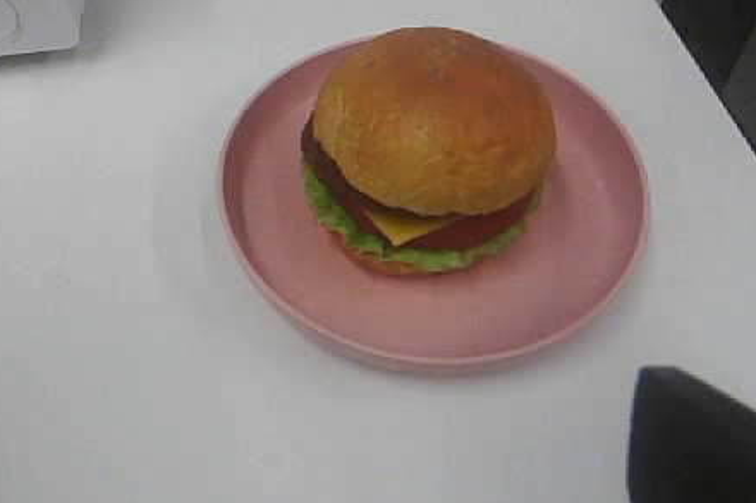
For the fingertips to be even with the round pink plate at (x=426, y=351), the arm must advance 0.237 m.
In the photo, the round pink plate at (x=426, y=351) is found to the right of the gripper.
